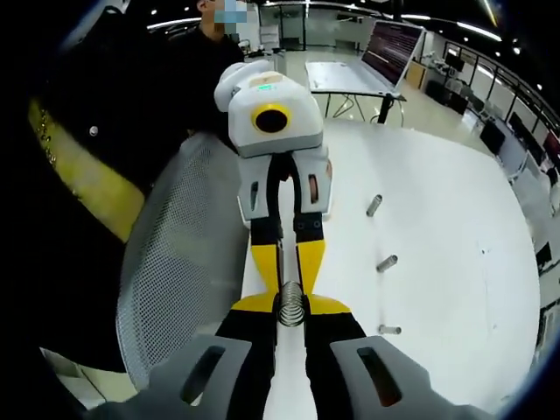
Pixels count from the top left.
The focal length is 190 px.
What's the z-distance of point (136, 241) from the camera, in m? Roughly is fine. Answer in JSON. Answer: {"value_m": 0.17}
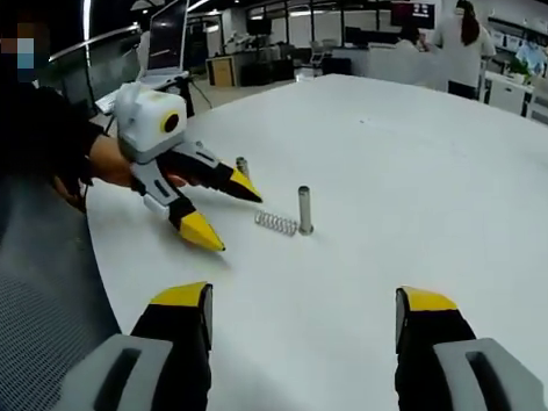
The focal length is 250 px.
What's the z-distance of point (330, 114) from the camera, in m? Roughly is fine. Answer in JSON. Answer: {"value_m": 0.59}
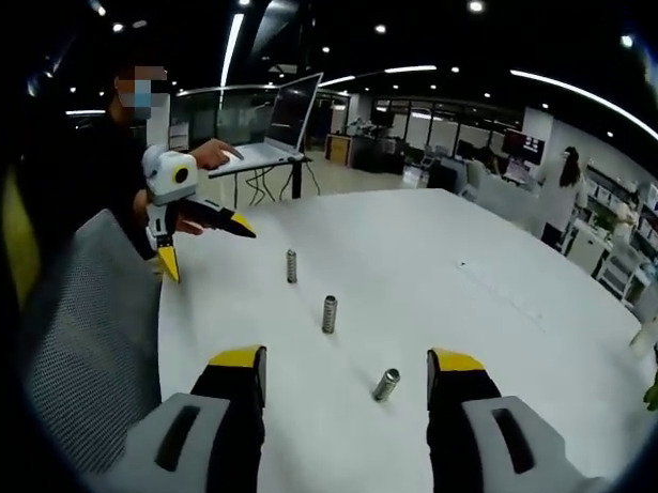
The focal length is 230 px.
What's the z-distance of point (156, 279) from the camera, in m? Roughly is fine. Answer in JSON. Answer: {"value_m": 0.32}
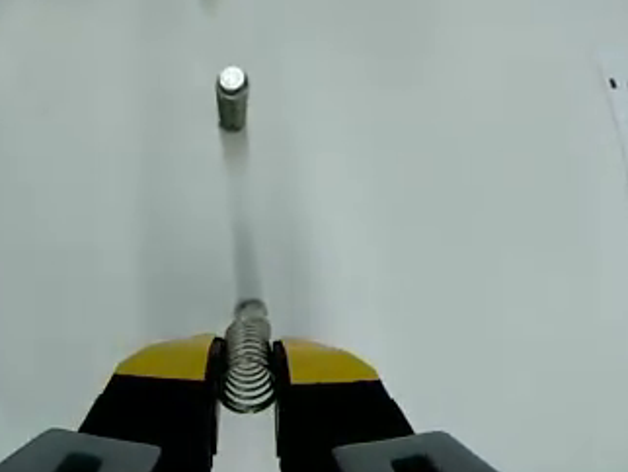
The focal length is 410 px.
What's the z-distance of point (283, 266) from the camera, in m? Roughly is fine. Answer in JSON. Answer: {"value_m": 0.23}
